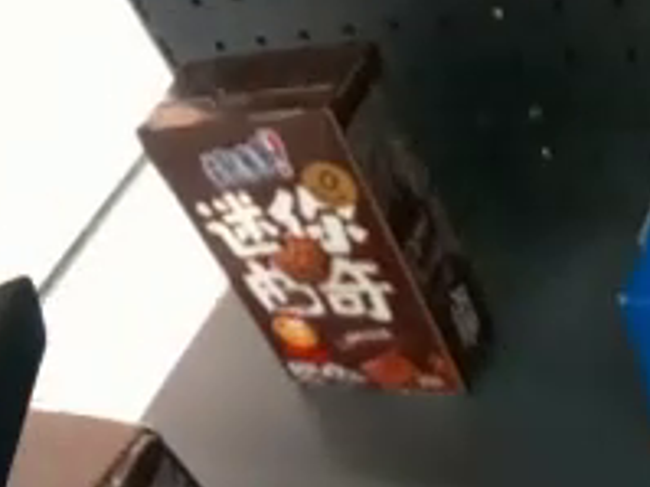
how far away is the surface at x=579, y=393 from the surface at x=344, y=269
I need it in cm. 10.6 centimeters
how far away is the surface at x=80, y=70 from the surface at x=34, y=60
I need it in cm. 9.4 centimeters
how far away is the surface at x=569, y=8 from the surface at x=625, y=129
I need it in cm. 5.9 centimeters
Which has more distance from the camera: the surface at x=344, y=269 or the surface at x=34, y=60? the surface at x=34, y=60
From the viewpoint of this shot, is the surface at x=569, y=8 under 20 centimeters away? no
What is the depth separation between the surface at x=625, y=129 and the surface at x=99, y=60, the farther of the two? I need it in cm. 165.3 centimeters
